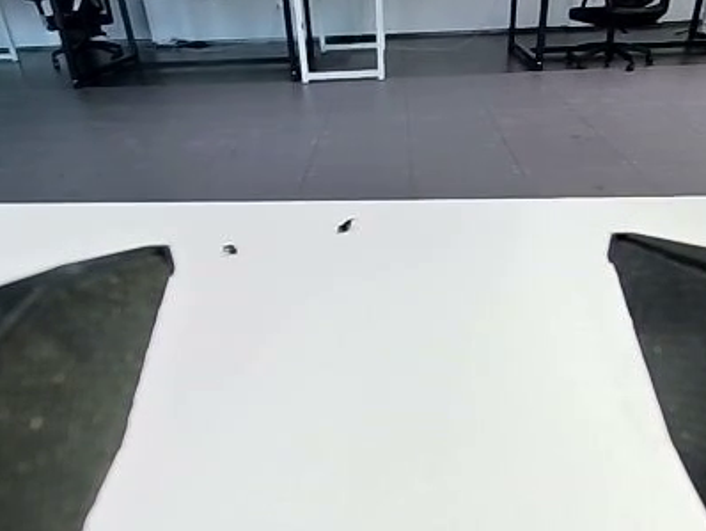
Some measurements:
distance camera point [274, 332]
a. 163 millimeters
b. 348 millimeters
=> b.
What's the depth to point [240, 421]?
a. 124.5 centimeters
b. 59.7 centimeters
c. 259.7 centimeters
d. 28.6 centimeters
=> d.
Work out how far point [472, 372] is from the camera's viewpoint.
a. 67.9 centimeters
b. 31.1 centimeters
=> b.
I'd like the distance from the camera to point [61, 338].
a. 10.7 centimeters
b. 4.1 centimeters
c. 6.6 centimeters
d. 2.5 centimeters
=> c.
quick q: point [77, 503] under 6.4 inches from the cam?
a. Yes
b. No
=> a.
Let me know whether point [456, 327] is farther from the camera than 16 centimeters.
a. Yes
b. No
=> a.
